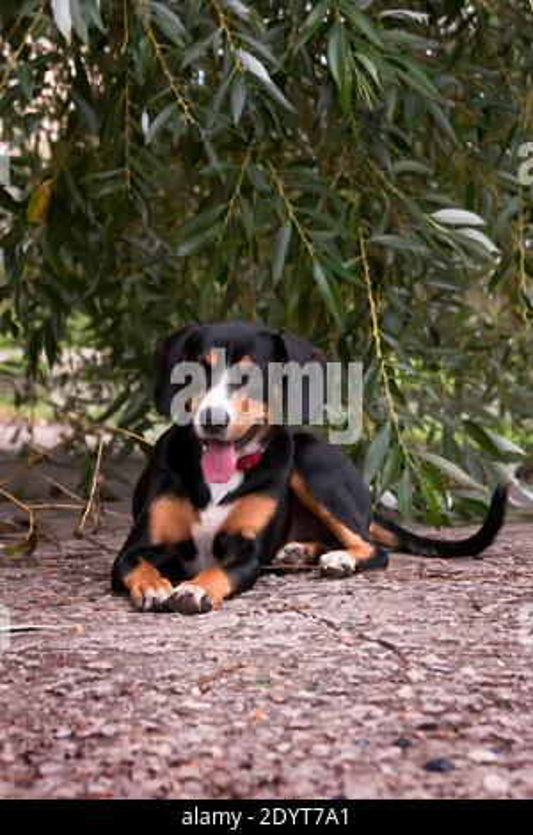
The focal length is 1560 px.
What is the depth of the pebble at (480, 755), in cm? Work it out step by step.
Endpoints: (467, 756), (497, 756)
Actual size ≈ 5.4 cm
Size in the image = 497 - 467 = 30 px
Distance = focal length × actual size / size in the image = 1560 × 5.4 / 30 = 280.8 cm
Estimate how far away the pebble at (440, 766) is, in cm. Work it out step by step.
Endpoints: (423, 765), (454, 765)
Actual size ≈ 5.5 cm
Size in the image = 454 - 423 = 31 px
Distance = focal length × actual size / size in the image = 1560 × 5.5 / 31 = 276.8 cm
